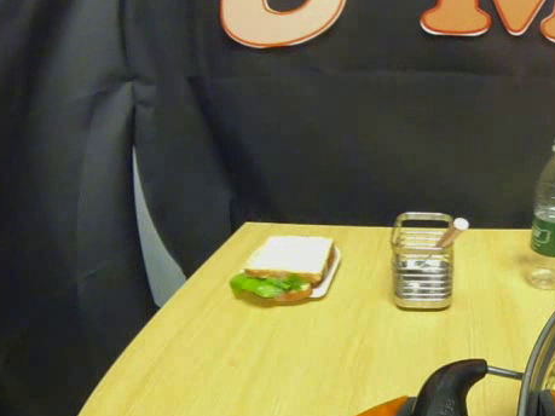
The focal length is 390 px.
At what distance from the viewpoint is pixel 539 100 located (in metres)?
0.544

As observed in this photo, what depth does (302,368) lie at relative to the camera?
1.168ft

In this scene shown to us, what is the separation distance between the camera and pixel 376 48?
0.637 meters

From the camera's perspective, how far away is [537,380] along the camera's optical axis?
114 millimetres

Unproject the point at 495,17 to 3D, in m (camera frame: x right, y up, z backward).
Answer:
(0.331, 0.385, -0.517)

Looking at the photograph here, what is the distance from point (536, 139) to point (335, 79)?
405 mm

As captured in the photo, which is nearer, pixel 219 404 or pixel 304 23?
pixel 219 404

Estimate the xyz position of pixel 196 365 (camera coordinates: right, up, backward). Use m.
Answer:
(-0.104, -0.177, -0.378)

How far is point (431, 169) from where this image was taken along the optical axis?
70.9 cm

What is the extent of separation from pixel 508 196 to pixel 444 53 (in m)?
0.349

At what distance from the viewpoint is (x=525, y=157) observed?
60.9 cm

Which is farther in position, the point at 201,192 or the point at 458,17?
the point at 201,192

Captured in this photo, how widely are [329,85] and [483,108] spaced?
11.60 inches

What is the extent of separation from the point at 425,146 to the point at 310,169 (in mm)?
242

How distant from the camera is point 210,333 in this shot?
433mm

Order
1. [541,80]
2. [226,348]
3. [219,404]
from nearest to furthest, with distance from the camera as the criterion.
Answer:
[219,404], [226,348], [541,80]

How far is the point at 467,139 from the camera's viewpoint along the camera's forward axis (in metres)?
0.651
